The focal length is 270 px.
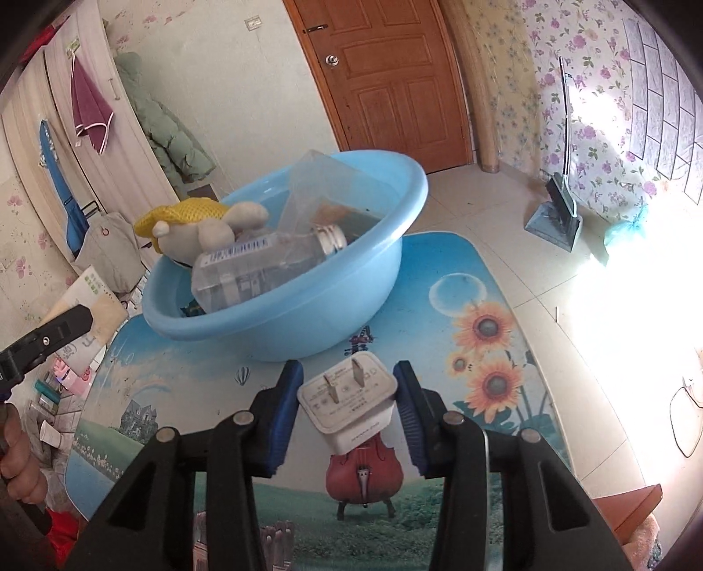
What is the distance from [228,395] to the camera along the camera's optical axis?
0.657 feet

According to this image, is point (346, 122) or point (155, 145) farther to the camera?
point (346, 122)

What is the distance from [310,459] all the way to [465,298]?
165mm

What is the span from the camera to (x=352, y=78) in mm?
1135

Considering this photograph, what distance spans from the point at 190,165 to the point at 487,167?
1711 mm

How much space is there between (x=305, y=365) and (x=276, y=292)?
0.101m

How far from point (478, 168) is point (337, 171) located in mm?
1773

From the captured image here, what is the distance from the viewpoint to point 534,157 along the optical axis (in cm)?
107.0

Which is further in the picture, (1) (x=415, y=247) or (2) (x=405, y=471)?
(1) (x=415, y=247)

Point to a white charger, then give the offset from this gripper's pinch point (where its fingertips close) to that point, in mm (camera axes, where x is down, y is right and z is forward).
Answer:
[352,395], offset (3, 1, -27)

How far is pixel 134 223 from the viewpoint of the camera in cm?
75.4

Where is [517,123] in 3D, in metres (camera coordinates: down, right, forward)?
(-0.961, 0.941, 1.043)

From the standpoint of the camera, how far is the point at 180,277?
22.5 centimetres

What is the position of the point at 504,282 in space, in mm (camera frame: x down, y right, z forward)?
(-51, 569, 864)

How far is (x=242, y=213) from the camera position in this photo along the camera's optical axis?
0.167 meters

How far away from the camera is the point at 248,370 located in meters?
0.215

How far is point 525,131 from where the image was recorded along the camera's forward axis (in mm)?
1029

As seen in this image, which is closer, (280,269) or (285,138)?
(280,269)
